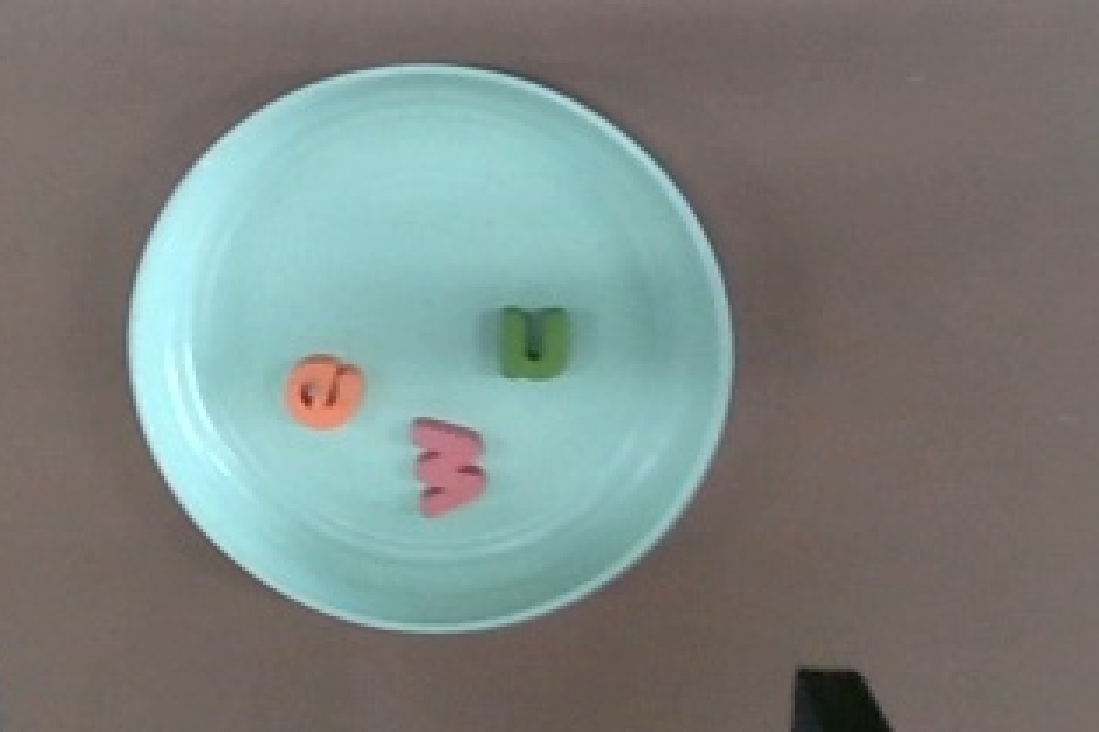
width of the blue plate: 19.7 centimetres
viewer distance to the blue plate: 46.1 centimetres
